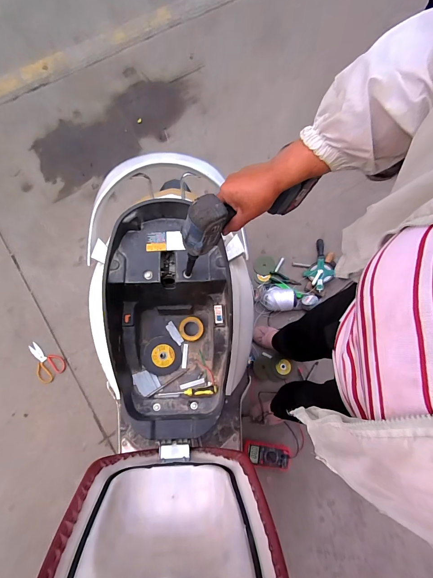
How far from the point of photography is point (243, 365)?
0.783 meters

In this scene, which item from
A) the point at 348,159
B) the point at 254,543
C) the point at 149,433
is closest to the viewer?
the point at 348,159

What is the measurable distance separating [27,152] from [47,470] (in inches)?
64.27

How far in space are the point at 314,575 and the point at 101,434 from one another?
3.148 feet

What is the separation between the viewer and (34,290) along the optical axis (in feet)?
4.404

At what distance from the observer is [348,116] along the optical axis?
35.5 cm

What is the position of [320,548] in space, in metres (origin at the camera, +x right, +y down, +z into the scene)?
(0.387, 0.977, 1.021)

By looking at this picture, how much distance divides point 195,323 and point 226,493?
0.417 m

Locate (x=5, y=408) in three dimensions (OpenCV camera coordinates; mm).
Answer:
(-923, 529, 1171)

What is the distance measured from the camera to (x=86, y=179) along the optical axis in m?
1.545

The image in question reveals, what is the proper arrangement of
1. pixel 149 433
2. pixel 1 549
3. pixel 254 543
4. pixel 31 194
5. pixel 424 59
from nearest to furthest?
pixel 424 59
pixel 254 543
pixel 149 433
pixel 1 549
pixel 31 194

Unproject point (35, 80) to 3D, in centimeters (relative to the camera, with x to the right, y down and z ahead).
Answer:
(-105.1, -119.0, 171.3)

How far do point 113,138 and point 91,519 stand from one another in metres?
1.734

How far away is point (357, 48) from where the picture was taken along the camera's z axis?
7.279 feet

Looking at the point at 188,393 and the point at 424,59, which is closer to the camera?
the point at 424,59

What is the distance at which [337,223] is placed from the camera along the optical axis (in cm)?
142.5

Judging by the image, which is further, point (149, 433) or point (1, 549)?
point (1, 549)

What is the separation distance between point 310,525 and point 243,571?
85.2 cm

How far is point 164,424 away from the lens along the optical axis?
0.666 meters

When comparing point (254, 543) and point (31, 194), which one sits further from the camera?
point (31, 194)

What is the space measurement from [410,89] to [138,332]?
71.9 cm

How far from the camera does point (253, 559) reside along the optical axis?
426mm

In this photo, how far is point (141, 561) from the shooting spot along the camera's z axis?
43.9 centimetres
